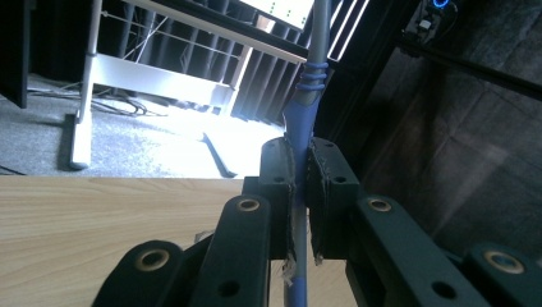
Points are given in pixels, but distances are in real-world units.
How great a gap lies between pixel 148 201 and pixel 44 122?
135.3 centimetres

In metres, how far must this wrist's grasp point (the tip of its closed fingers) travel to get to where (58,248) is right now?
0.25

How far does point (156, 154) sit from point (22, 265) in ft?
4.33

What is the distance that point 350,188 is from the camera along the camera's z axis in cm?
7.8

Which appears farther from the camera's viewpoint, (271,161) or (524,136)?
(524,136)

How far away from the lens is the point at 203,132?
1.92 meters

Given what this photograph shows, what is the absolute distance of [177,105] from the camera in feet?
6.83

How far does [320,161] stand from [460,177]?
1373mm

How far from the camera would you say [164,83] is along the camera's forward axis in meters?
1.48

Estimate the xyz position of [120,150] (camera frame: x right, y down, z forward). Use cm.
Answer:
(-74.1, -1.4, 137.2)

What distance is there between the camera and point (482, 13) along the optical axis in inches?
45.46

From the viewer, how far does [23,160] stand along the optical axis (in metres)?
1.07

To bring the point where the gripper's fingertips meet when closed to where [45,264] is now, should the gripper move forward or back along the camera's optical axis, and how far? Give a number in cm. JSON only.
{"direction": "forward", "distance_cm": 11.6}

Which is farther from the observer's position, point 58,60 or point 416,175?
point 58,60

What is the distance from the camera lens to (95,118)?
1516 mm

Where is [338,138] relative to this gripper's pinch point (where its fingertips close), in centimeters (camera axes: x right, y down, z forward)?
(35.0, -8.2, 134.9)

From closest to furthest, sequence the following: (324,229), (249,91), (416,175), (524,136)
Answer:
(324,229) < (524,136) < (416,175) < (249,91)

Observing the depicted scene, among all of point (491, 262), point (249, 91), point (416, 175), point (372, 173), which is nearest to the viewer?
point (491, 262)

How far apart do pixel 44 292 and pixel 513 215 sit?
1403 mm

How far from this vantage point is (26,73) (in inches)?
44.43

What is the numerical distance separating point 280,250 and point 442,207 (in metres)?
1.41

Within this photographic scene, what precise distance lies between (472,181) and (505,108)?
0.31 metres

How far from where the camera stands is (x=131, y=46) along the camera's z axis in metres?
1.75

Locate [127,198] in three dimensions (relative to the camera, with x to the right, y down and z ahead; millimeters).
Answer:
(-168, 54, 325)

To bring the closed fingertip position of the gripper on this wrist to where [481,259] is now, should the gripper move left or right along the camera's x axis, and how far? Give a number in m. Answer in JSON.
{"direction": "right", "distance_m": 0.033}

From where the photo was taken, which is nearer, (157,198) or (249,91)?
(157,198)

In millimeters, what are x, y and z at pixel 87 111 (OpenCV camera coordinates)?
(-916, -207, 1381)
